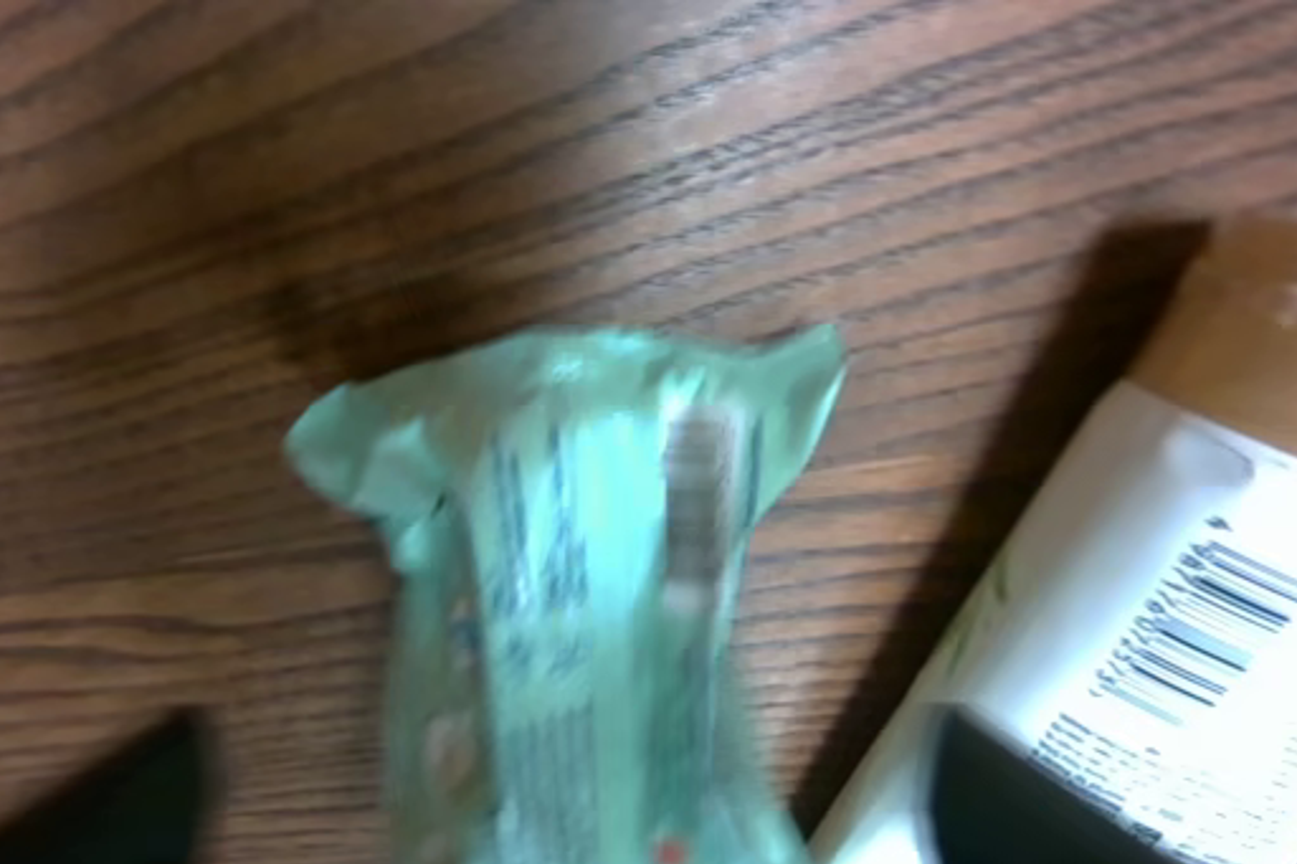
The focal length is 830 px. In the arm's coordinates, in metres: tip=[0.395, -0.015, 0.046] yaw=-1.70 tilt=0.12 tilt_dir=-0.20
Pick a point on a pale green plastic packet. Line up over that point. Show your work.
Pale green plastic packet: pixel (566, 464)
Going straight down, the gripper lands at: (548, 648)
Gap right in the picture ≈ 0.003 m
Gap up in the picture ≈ 0.027 m
Picture right, in the arm's axes = (cos(yaw), sin(yaw)) = (cos(-1.70), sin(-1.70)) = (-0.129, -0.992)
Picture up, in the arm's axes = (-sin(yaw), cos(yaw)) = (0.992, -0.129)
Move = gap right × picture right + gap up × picture up = 0.003 × (-0.129, -0.992) + 0.027 × (0.992, -0.129) = (0.026, -0.006) m
New position = tip + move = (0.395, -0.015) + (0.026, -0.006) = (0.421, -0.021) m
Distance to move = √(0.026² + (-0.006)²) = 0.027 m
Lined up already (within 0.02 m)? 0.027 ≥ 0.02, so no
